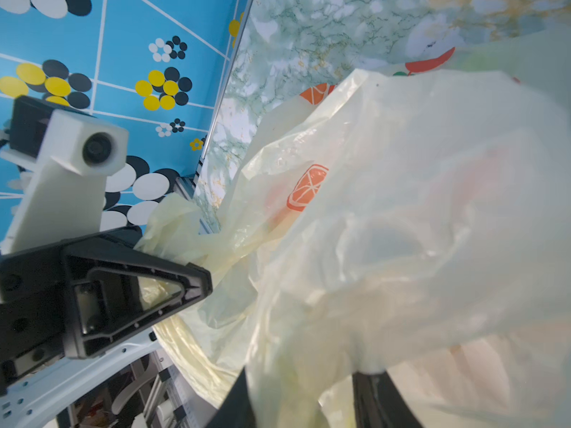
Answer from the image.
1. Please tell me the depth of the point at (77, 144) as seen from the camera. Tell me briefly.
That's 0.147 meters.
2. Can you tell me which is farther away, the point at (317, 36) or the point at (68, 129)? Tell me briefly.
The point at (317, 36) is the farther one.
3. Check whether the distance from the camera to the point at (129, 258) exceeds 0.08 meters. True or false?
True
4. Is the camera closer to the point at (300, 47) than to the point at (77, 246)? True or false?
False
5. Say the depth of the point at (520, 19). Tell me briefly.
Looks like 0.184 meters.
